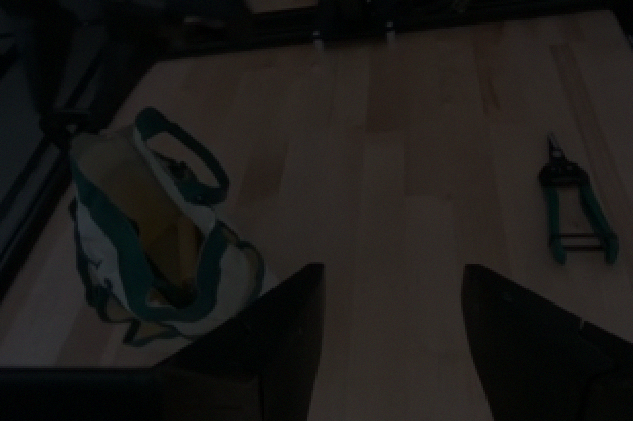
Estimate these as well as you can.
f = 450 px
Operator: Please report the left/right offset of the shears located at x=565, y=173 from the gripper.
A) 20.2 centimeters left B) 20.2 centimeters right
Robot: B)
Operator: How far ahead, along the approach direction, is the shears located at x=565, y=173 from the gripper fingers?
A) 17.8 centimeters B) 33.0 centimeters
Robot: B)
